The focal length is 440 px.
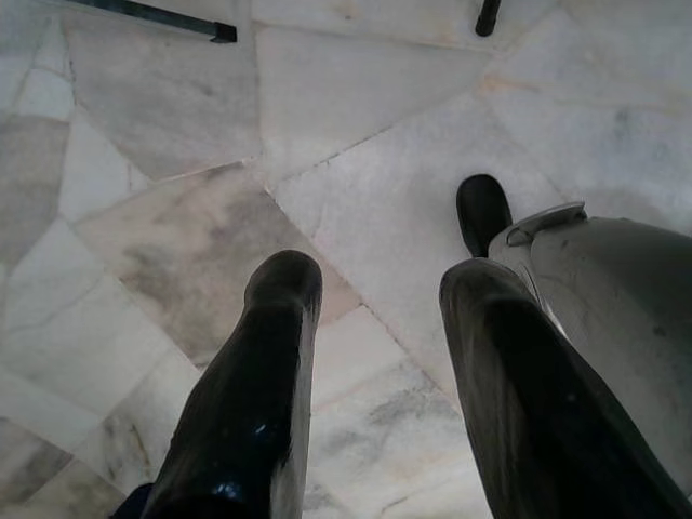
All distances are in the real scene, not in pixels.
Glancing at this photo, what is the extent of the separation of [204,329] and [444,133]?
19.56 inches

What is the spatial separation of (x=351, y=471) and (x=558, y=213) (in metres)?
0.59

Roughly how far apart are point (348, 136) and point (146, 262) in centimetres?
39.8

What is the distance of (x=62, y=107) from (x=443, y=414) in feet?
2.60

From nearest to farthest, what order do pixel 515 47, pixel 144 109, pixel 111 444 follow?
pixel 515 47 < pixel 144 109 < pixel 111 444

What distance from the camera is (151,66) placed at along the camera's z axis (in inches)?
26.34

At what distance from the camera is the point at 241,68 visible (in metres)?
0.65

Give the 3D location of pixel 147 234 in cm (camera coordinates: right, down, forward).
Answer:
(-34.0, -4.5, 72.3)

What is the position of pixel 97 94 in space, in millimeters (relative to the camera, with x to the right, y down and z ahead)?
(-407, -266, 692)

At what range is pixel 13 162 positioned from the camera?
74.1 centimetres

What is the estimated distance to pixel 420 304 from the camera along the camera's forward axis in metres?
0.67

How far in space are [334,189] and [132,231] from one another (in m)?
0.35

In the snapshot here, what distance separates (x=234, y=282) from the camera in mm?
713

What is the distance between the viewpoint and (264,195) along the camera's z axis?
0.68 meters

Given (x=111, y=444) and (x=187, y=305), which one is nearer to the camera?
(x=187, y=305)

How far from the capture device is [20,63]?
2.315 feet

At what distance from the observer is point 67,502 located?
2.956 feet

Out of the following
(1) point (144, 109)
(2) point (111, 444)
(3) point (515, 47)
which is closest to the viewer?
(3) point (515, 47)

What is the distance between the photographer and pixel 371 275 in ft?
2.22

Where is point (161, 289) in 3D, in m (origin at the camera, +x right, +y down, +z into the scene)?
(-0.323, 0.048, 0.739)

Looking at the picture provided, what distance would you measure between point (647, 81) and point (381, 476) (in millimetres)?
711

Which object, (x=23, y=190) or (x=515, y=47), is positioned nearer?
(x=515, y=47)
